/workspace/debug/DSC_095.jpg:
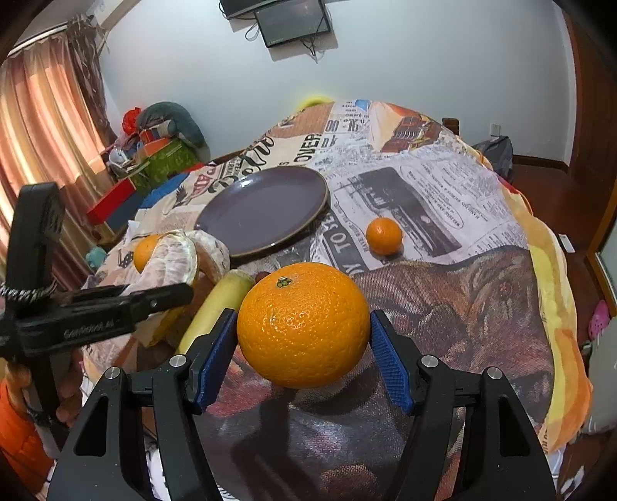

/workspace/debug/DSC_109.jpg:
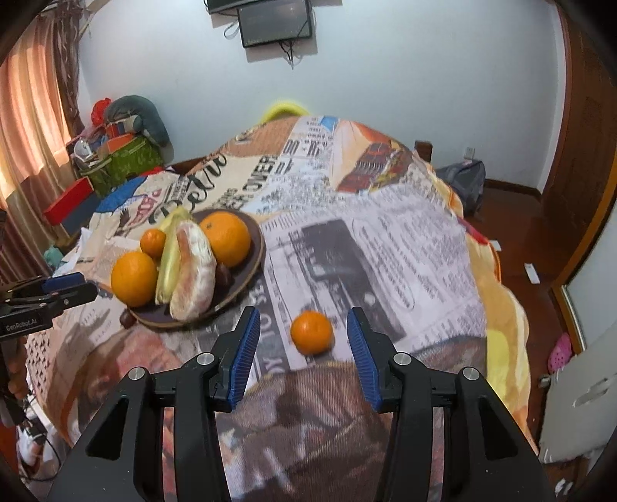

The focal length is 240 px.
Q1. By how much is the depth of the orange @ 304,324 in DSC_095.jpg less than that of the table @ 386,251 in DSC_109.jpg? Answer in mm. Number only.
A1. 174

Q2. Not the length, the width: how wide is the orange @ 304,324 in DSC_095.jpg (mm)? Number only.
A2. 60

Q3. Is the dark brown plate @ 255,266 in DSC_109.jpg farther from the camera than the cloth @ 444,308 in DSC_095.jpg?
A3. Yes.

